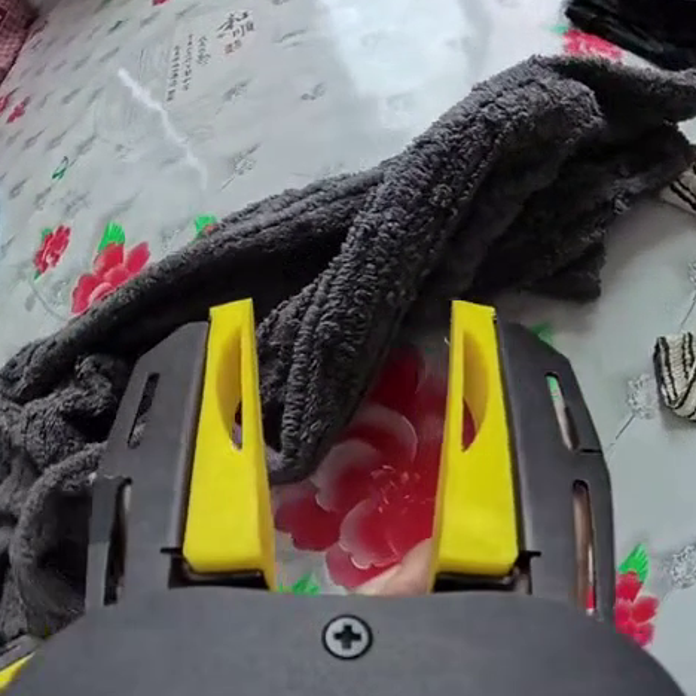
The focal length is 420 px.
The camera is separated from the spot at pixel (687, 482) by 265 millimetres.
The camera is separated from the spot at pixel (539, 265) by 306 millimetres.
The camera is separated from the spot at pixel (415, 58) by 448 millimetres.
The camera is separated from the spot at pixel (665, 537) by 259 millimetres.
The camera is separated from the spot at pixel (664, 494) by 269 millimetres.
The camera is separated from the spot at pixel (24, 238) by 591 millimetres.
